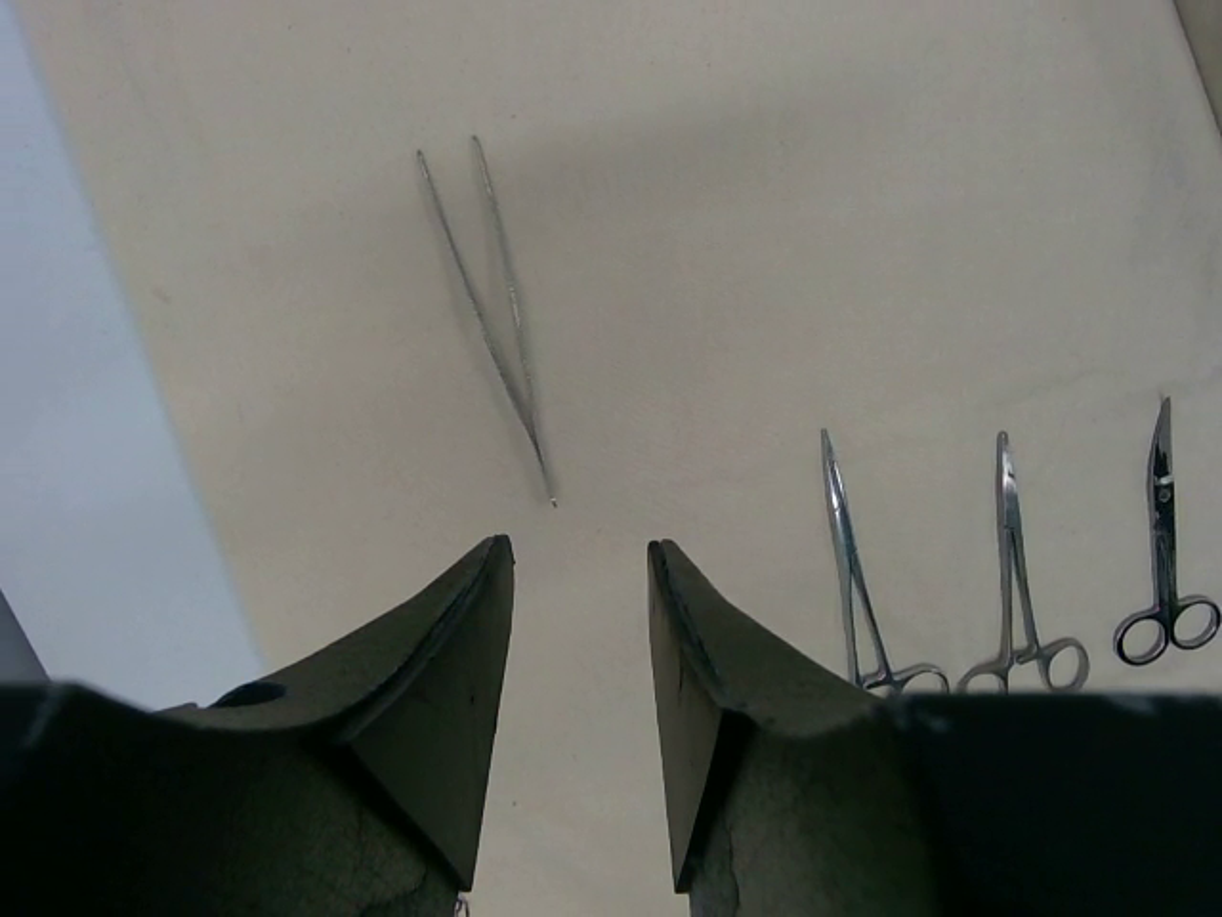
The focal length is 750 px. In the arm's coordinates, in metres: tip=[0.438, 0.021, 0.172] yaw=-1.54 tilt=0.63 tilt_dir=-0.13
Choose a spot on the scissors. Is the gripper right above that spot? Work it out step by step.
Scissors: pixel (1169, 606)
Where the gripper would land: (557, 409)
Error right in the picture ≈ 0.291 m
Error up in the picture ≈ -0.101 m
Picture right, in the arm's axes = (cos(yaw), sin(yaw)) = (cos(-1.54), sin(-1.54)) = (0.031, -1.000)
Picture up, in the arm's axes = (-sin(yaw), cos(yaw)) = (1.000, 0.031)
Move = error right × picture right + error up × picture up = 0.291 × (0.031, -1.000) + (-0.101) × (1.000, 0.031) = (-0.092, -0.294) m
Target = tip + move = (0.438, 0.021) + (-0.092, -0.294) = (0.346, -0.273) m
Distance to move = √((-0.092)² + (-0.294)²) = 0.308 m
Lined up (within 0.02 m)? 0.308 ≥ 0.02, so no
